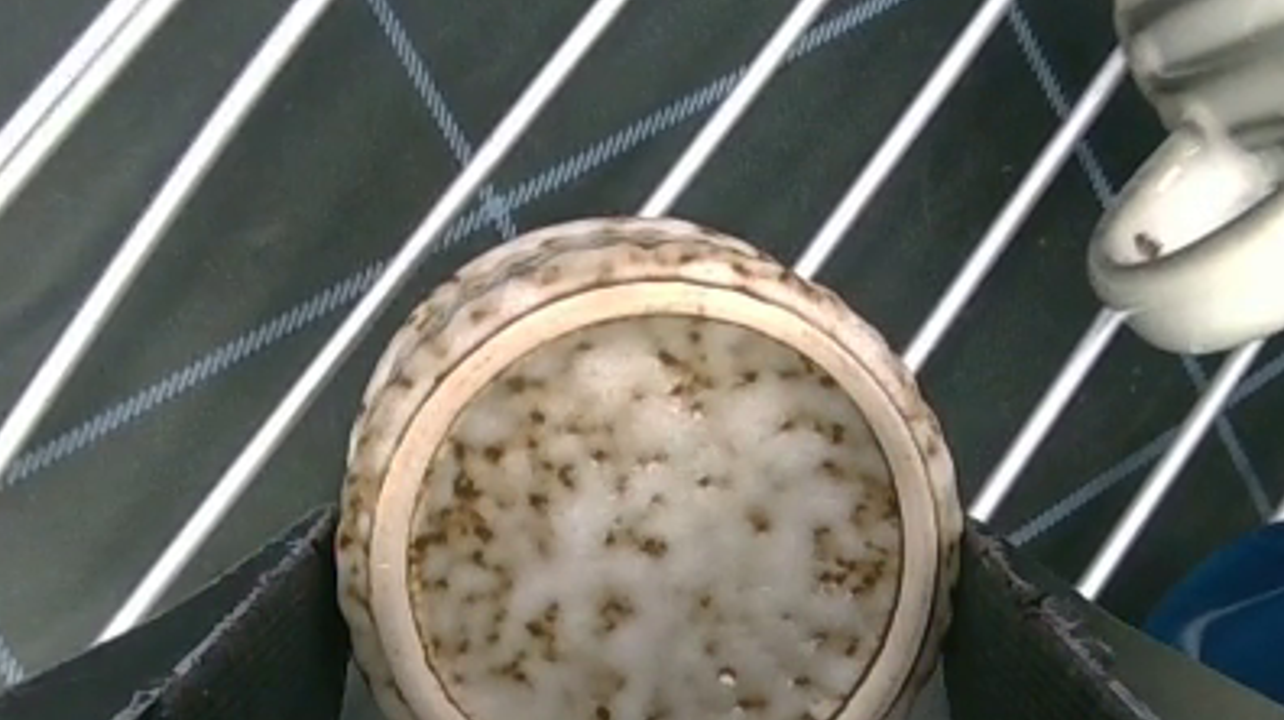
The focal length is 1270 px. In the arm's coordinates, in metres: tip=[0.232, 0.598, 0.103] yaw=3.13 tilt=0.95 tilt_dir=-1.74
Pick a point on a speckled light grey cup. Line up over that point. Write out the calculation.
Speckled light grey cup: at (650, 530)
Where the gripper would land: (649, 554)
Gap right in the picture ≈ -0.004 m
Gap up in the picture ≈ 0.004 m
Picture right, in the arm's axes = (cos(yaw), sin(yaw)) = (cos(3.13), sin(3.13)) = (-1.000, 0.012)
Picture up, in the arm's axes = (-sin(yaw), cos(yaw)) = (-0.012, -1.000)
Move = gap right × picture right + gap up × picture up = -0.004 × (-1.000, 0.012) + 0.004 × (-0.012, -1.000) = (0.004, -0.004) m
Target = tip + move = (0.232, 0.598) + (0.004, -0.004) = (0.236, 0.594) m
Distance to move = √(0.004² + (-0.004)²) = 0.006 m
Lined up before moving (within 0.02 m)? 0.006 < 0.02, so yes
